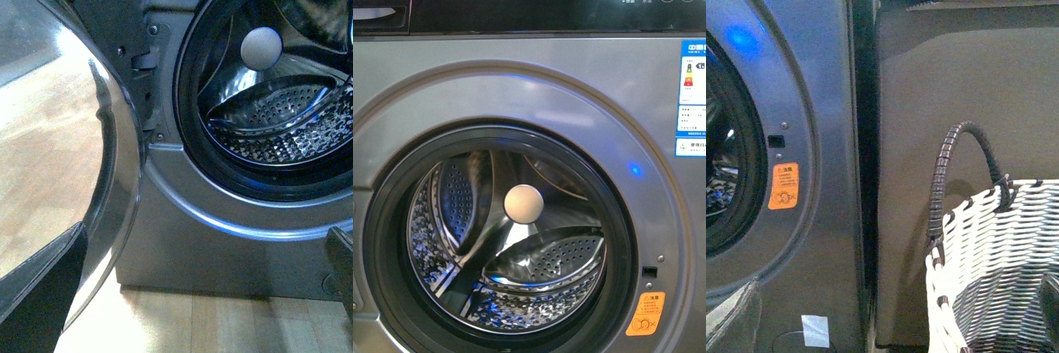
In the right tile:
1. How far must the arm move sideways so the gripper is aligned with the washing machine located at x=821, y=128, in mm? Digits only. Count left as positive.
+55
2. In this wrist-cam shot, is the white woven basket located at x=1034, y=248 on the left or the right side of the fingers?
right
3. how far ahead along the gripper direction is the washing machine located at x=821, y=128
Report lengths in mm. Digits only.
290
